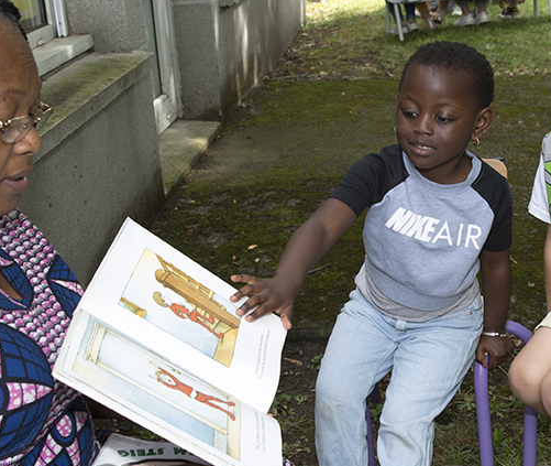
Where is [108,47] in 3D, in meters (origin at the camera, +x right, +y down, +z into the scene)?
(-0.90, -1.00, 4.44)

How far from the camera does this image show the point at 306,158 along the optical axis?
577 centimetres

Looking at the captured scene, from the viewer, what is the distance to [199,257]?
4.34 metres

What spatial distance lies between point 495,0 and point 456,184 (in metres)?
9.78

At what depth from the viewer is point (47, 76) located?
3.93m

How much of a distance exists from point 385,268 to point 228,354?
31.0 inches

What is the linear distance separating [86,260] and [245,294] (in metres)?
2.04

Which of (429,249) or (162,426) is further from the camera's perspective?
(429,249)

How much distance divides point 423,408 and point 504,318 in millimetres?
388

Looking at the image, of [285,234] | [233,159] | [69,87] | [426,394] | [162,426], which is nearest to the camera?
[162,426]

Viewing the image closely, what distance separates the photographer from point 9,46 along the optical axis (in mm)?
1505

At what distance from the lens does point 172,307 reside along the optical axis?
5.86ft

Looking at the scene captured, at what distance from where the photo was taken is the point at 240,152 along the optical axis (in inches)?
234

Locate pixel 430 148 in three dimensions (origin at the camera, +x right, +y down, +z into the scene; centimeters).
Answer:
(43, -23, 227)

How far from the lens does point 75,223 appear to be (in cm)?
375

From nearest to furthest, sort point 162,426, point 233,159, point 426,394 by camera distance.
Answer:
1. point 162,426
2. point 426,394
3. point 233,159

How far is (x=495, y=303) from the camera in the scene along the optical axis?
2.44 metres

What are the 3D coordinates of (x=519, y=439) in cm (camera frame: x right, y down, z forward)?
(85, 72, 291)

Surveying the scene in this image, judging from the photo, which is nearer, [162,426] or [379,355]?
[162,426]

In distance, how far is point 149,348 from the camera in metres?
1.63

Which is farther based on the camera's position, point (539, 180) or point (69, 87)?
point (69, 87)

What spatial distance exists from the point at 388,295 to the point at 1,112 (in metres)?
1.34

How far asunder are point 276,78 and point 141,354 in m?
6.61
